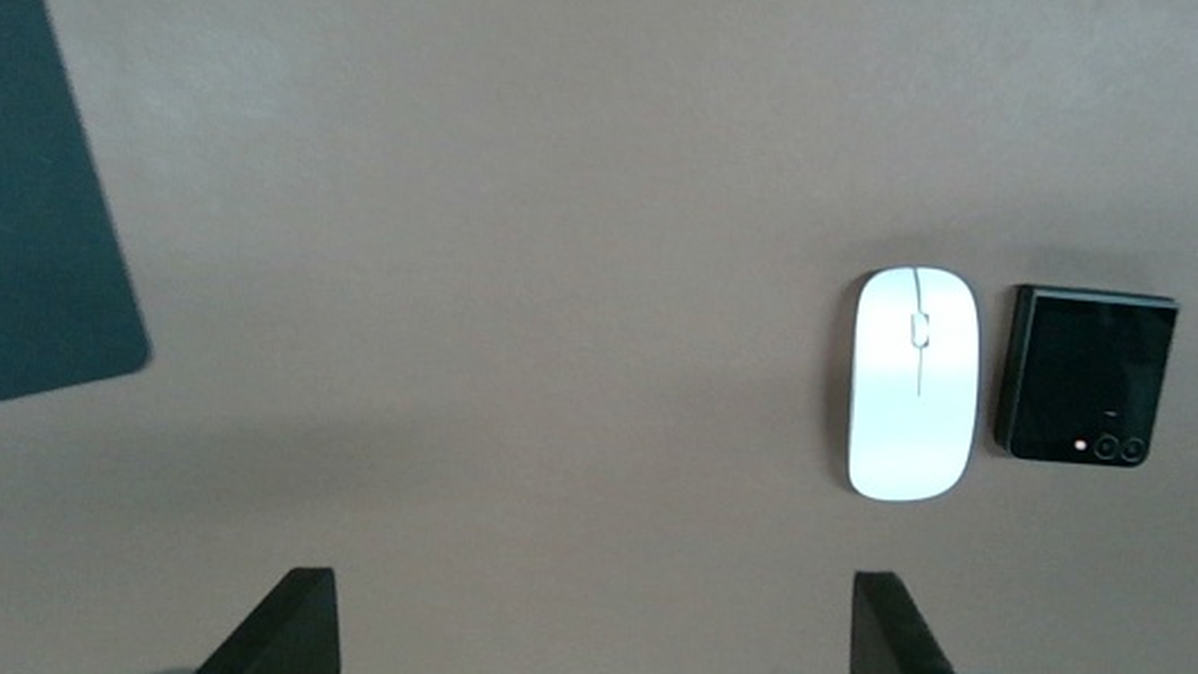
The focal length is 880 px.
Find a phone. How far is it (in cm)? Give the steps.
Position in the image: (1081, 378)
Endpoints: (1070, 462), (1099, 290)
Span in the image = sqrt((1099 - 1070)^2 + (462 - 290)^2) = 174 px
Physical span ≈ 8.5 cm
Distance from the camera = focal length * physical span / span in the image = 880 * 8.5 / 174 = 43.0 cm
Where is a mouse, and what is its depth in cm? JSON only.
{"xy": [914, 383], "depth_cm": 40.1}
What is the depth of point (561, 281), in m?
0.41
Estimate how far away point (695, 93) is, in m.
0.40
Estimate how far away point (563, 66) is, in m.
0.39
